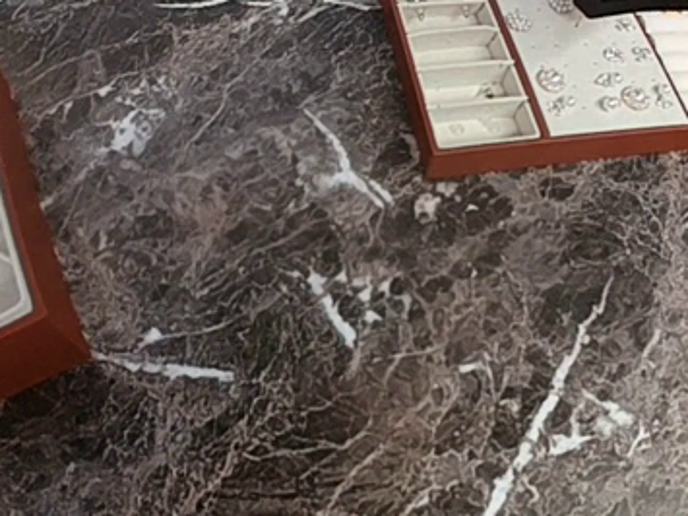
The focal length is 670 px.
Operator: Pixel x=473, y=377 closer than 63 cm to the lens? Reply YES or NO.
Robot: YES
Operator: Of pixel x=318, y=28 and pixel x=626, y=359, which one is farther from the camera?
Robot: pixel x=318, y=28
Operator: How far is pixel x=512, y=206 from pixel x=43, y=282 in centimetres?
Robot: 22.1 cm
Operator: How far away does pixel x=43, y=282 sit from the point where this was shot in centimetres?
Robot: 25.2 cm
Operator: So which is further, pixel x=78, y=359 or pixel x=512, y=206?
Robot: pixel x=512, y=206
